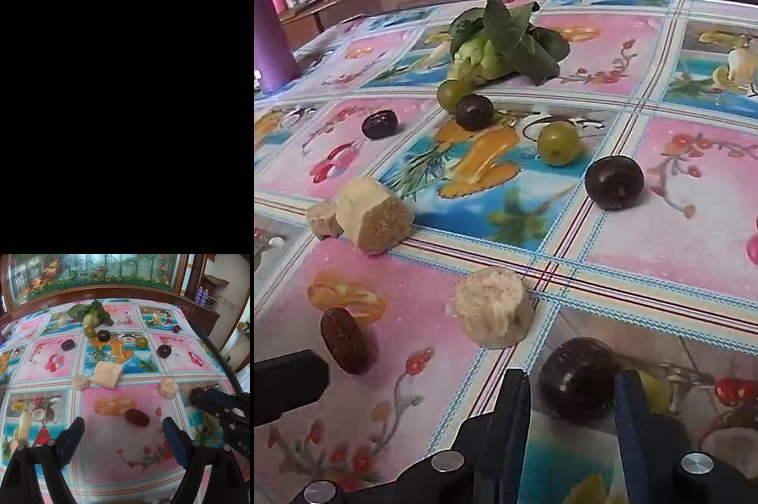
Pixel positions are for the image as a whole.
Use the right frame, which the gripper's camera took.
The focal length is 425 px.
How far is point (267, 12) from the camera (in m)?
0.37
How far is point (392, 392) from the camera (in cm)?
15.1
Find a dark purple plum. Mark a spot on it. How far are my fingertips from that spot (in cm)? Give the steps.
Where the fingertips would meet: at (570, 388), depth ≈ 12.9 cm
Dark purple plum: at (578, 378), depth ≈ 13.4 cm
Ahead = object depth - fingertip depth = 13.4 - 12.9 = 0.5 cm
Right of the fingertips ≈ 0.3 cm
Down from the fingertips ≈ -0.2 cm
Distance = √(ahead² + right² + down²) = √(0.5² + 0.3² + (-0.2)²) = 0.6 cm
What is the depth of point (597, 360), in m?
0.14
